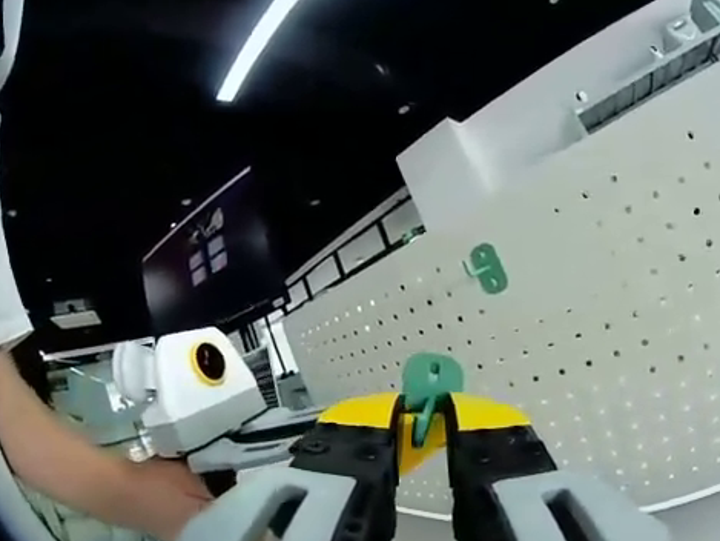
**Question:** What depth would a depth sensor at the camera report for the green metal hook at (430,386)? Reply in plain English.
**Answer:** I'd estimate 11.8 cm.

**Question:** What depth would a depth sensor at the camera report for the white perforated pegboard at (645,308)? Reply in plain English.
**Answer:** I'd estimate 17.3 cm.

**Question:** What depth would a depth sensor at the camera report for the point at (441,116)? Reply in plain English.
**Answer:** I'd estimate 276.8 cm.

